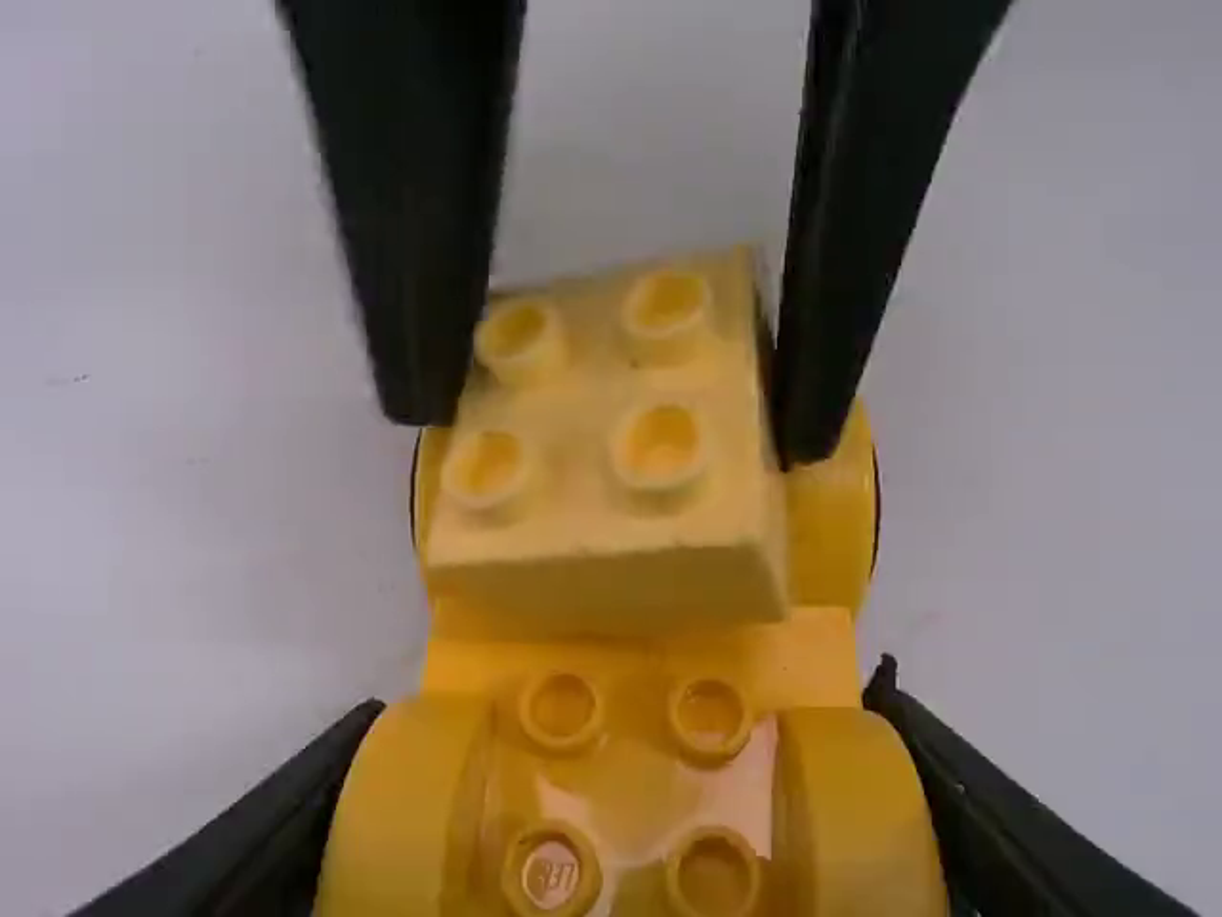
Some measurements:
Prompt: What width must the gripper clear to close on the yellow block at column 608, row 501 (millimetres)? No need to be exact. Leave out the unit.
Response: 32

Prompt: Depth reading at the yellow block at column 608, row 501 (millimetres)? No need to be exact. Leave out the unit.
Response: 68

